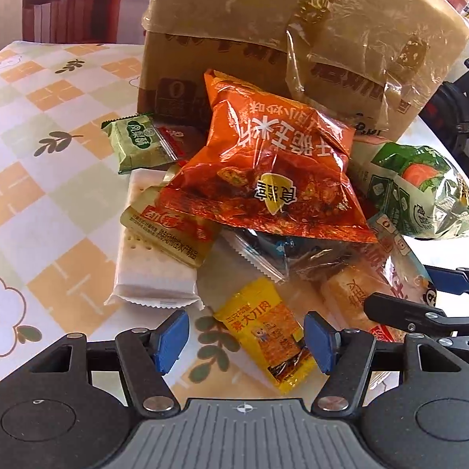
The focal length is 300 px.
Suppose a gust pushed the green packet at x=139, y=146 rightward in the camera's view. Would that bring it nearer to the small yellow packet at x=256, y=315 side to side?
Options: yes | no
yes
Going straight to the green packet at x=139, y=146 from the small yellow packet at x=256, y=315, does the wrist move toward the image's right or left side?
Options: left | right
left
